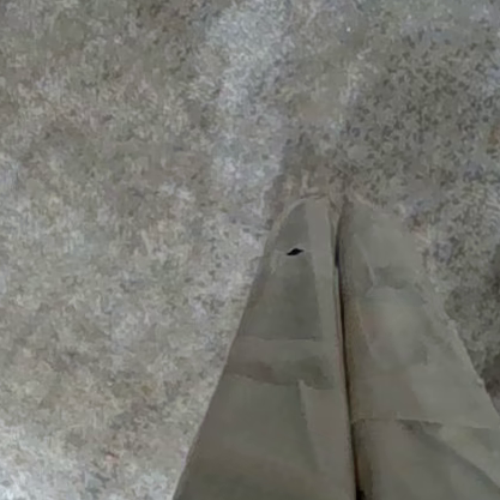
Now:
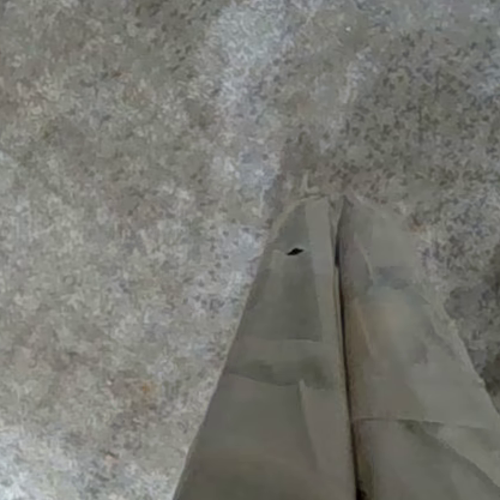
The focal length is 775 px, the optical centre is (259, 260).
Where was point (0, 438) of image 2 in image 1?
[0, 438]
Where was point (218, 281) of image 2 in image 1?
[219, 281]
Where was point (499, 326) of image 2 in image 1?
[499, 327]
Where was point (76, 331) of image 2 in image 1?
[76, 331]
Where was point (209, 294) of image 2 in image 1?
[209, 294]
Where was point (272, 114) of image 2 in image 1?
[273, 115]
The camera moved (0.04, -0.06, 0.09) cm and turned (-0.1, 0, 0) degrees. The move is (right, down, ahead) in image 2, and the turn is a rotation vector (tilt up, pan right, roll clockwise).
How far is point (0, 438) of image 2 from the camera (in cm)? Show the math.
In image 1: (0, 438)
Lens distortion: small
Without the rotation = (0, 438) rotated by (0.1, 0, 0) degrees = (0, 437)
Parallax in y = 437 - 438 = -1 px, too small to triangulate
Depth ≈ 52.7 cm
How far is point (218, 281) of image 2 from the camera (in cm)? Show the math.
In image 1: (219, 281)
Lens distortion: small
Without the rotation = (219, 281) rotated by (0.1, 0, 0) degrees = (219, 280)
Parallax in x = 219 - 218 = 1 px, too small to triangulate
Depth ≈ 48.3 cm
